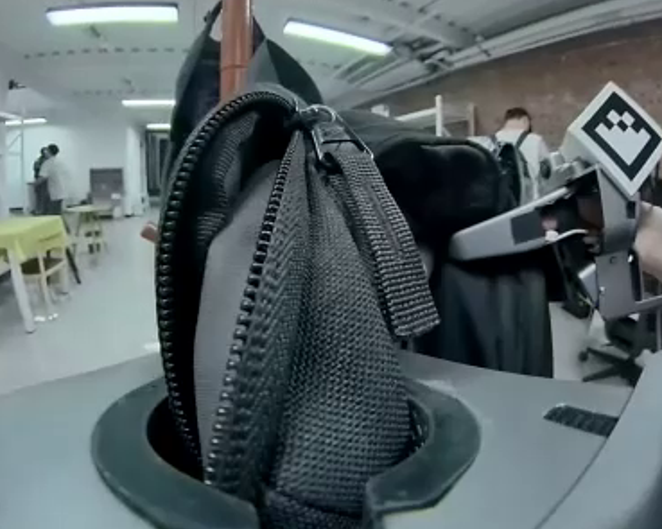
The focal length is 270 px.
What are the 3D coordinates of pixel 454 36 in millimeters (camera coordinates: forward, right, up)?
(2432, 1603, 2539)

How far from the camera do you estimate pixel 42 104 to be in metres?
2.382

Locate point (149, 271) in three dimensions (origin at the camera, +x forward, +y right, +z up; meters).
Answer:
(2.698, -2.043, -0.159)

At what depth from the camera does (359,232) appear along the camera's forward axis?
0.281 feet

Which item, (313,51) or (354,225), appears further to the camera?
(313,51)

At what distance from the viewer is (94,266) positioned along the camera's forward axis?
248.9 cm

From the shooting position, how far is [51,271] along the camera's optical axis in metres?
1.433

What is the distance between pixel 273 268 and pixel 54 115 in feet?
18.644

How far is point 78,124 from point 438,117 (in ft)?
17.994

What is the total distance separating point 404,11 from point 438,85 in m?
1.285

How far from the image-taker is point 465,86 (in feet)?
9.360

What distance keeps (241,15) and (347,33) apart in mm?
2773

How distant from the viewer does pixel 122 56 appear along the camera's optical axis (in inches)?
88.70

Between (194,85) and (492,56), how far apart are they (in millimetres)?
3538

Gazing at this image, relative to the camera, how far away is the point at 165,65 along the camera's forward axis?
273.4cm

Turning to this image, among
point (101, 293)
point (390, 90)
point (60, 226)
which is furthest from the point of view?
point (390, 90)

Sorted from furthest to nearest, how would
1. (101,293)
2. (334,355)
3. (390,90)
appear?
(390,90) > (101,293) > (334,355)

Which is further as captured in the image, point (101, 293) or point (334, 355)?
point (101, 293)

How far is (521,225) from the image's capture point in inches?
6.99

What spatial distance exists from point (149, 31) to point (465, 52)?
3.668 m

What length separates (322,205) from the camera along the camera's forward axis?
0.083 metres

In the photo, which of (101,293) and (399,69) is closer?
(101,293)

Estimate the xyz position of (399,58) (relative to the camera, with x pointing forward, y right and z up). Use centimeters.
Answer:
(285.0, 98.9, 255.1)
